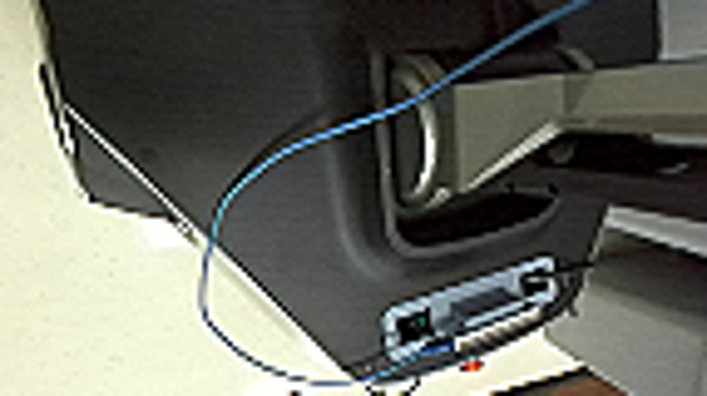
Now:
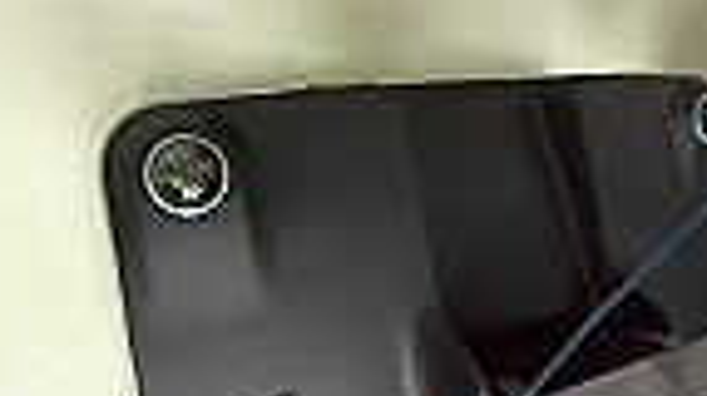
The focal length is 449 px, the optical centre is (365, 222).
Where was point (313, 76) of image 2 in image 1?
out of view
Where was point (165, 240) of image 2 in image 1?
out of view
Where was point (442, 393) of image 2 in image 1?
[341, 65]
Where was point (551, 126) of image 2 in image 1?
out of view
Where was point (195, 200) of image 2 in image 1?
out of view
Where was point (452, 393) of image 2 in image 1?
[349, 61]
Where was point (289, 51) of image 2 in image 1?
out of view
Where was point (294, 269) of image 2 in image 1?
out of view
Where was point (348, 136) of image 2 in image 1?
out of view
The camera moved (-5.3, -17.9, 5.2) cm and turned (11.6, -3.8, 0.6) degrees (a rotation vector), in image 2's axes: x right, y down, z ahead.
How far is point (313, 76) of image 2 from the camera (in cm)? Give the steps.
Same point in image 1: out of view, so can't triangulate
Depth by eye ≈ 63.8 cm
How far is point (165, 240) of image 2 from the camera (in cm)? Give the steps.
Same point in image 1: out of view, so can't triangulate
Depth by eye ≈ 30.2 cm
